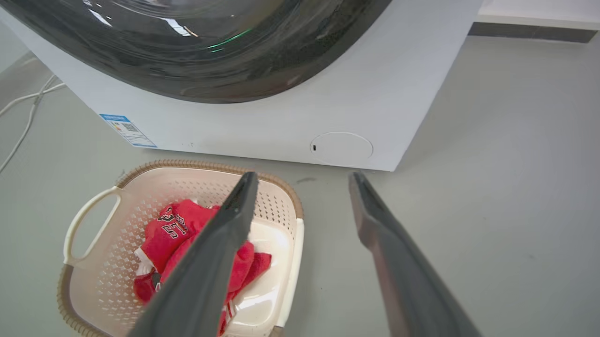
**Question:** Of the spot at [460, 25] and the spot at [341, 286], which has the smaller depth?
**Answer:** spot at [460, 25]

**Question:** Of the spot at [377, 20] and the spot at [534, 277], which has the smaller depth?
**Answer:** spot at [377, 20]

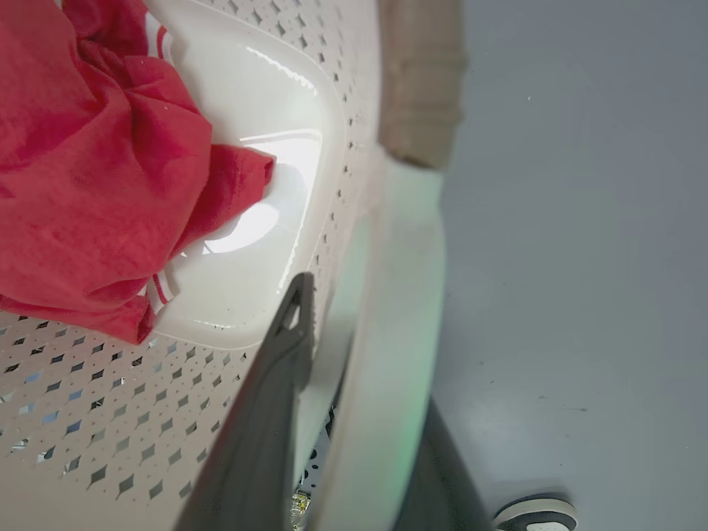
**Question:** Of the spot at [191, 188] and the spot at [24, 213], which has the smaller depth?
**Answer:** spot at [24, 213]

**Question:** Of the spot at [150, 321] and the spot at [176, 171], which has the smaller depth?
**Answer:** spot at [176, 171]

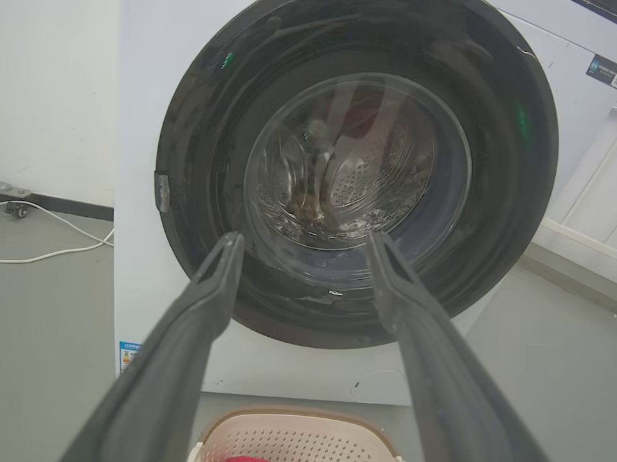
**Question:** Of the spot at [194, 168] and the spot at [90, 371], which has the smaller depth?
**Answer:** spot at [194, 168]

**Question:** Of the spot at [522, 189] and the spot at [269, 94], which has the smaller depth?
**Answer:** spot at [269, 94]

